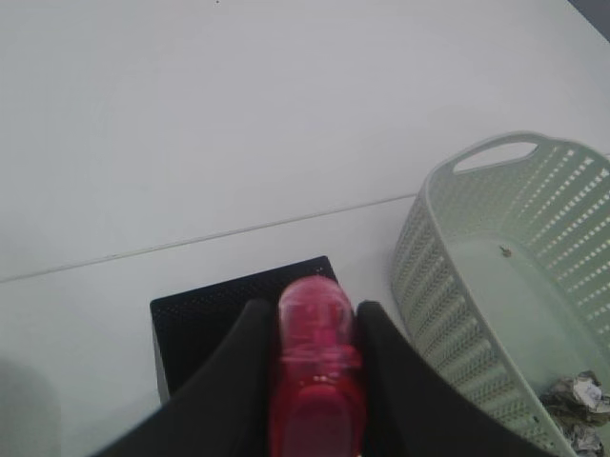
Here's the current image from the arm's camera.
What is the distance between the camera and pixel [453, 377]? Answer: 25 centimeters.
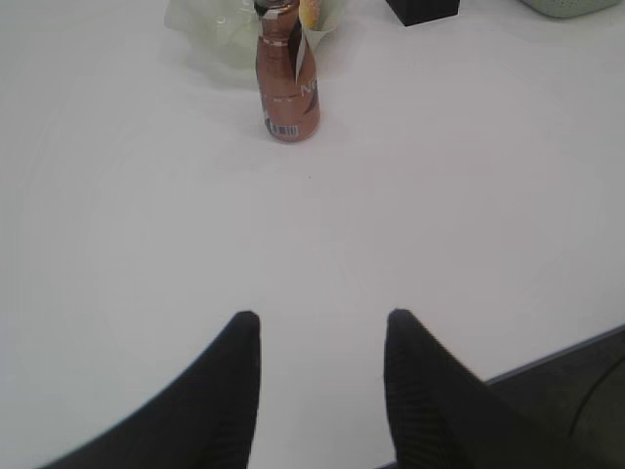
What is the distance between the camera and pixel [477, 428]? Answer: 7 centimeters.
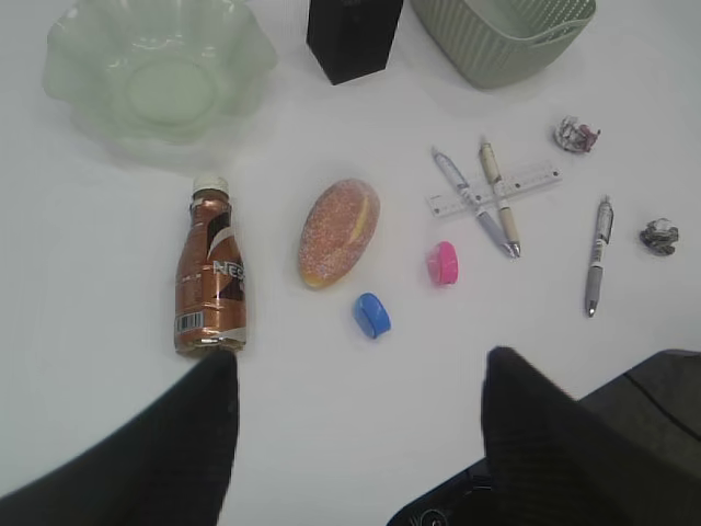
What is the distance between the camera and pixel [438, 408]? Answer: 48 centimeters.
